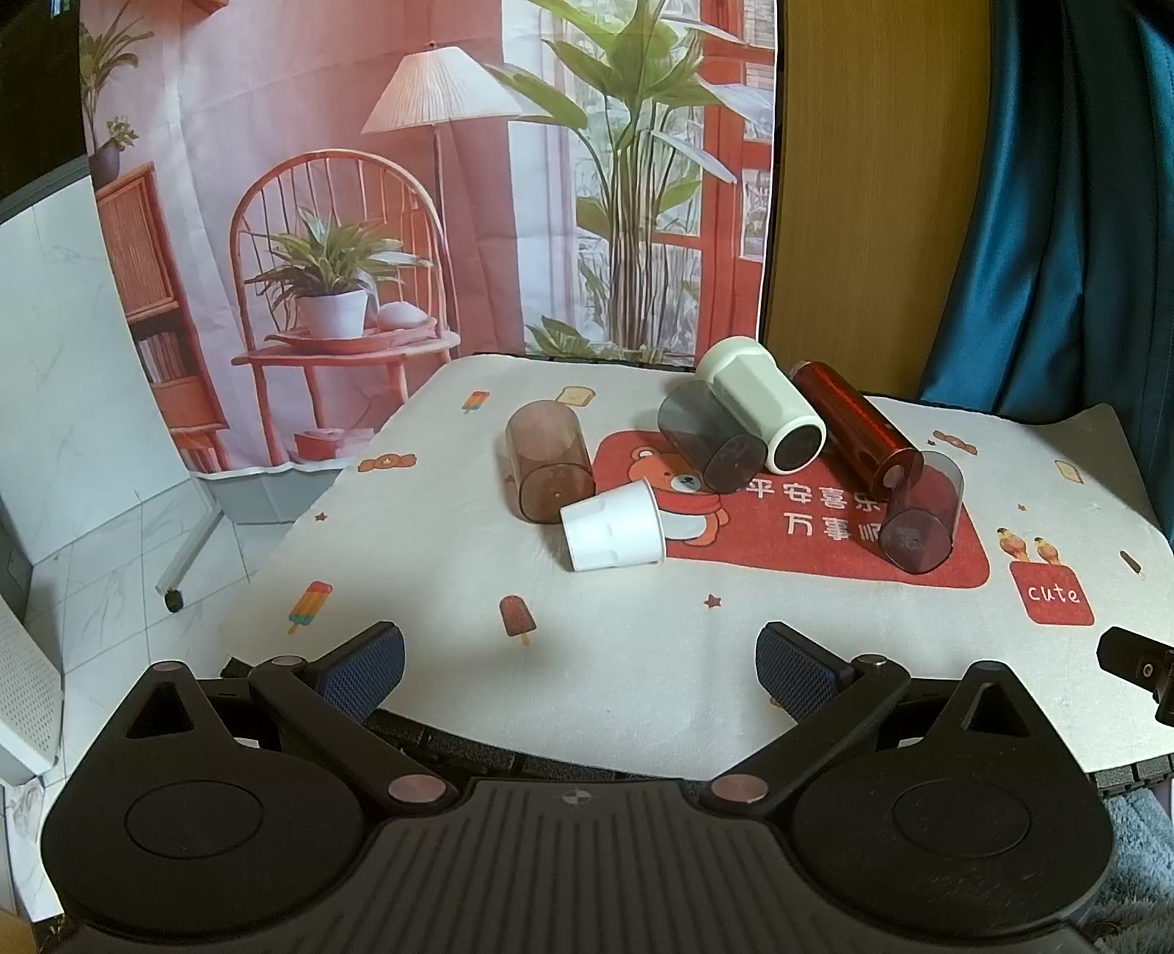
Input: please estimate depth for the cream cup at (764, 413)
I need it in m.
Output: 0.466 m
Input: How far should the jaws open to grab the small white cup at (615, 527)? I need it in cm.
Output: 6.6 cm
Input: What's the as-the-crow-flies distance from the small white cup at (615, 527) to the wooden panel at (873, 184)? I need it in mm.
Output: 584 mm
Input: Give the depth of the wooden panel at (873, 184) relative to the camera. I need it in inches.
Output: 21.6 in
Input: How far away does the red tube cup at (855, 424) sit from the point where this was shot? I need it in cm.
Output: 47.8 cm
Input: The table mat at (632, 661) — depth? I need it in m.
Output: 0.343 m
